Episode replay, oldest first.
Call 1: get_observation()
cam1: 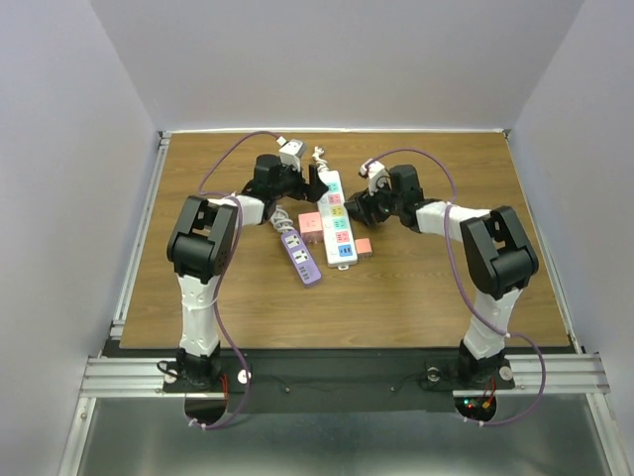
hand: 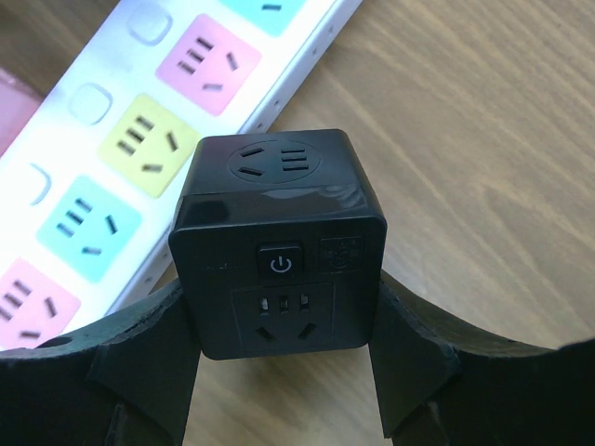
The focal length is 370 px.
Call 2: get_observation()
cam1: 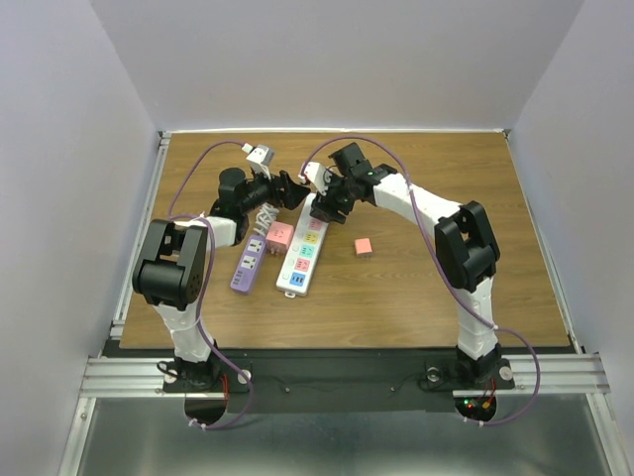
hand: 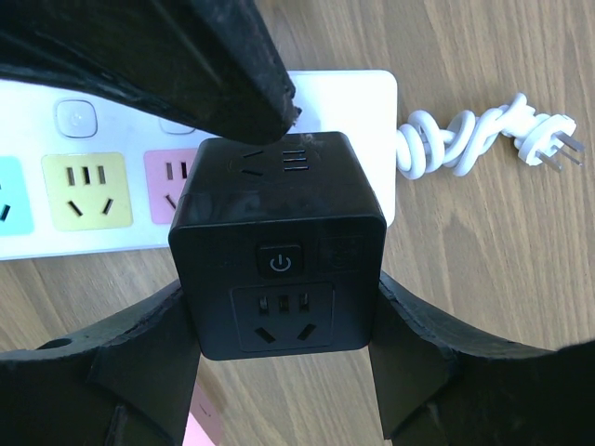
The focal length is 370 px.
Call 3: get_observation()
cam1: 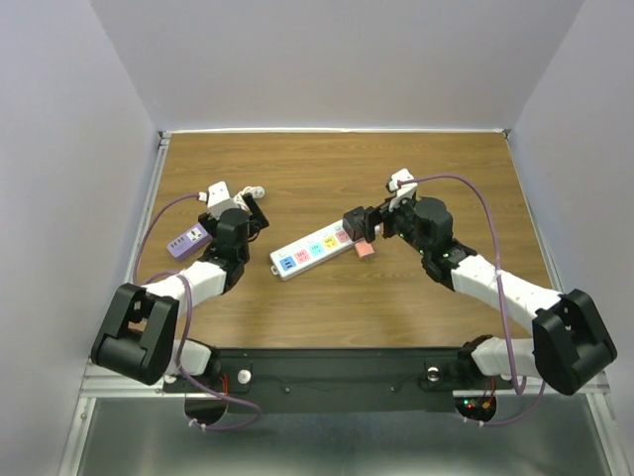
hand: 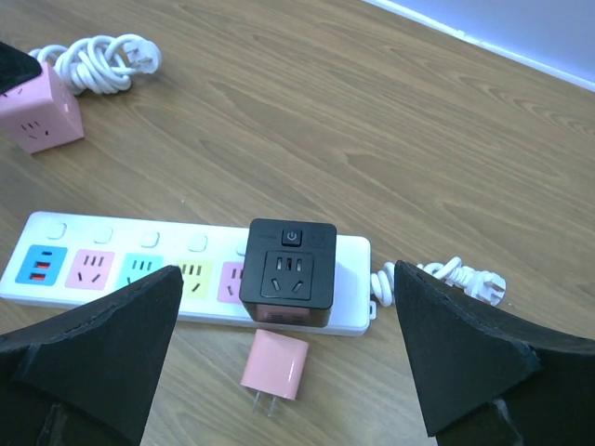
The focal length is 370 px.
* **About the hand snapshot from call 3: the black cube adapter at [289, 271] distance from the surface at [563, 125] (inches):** 14.2
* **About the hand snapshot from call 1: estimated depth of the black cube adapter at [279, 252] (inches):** 4.0
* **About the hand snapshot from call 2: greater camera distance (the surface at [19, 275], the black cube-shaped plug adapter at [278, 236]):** surface at [19, 275]
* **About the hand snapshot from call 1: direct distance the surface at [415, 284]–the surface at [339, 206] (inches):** 3.7
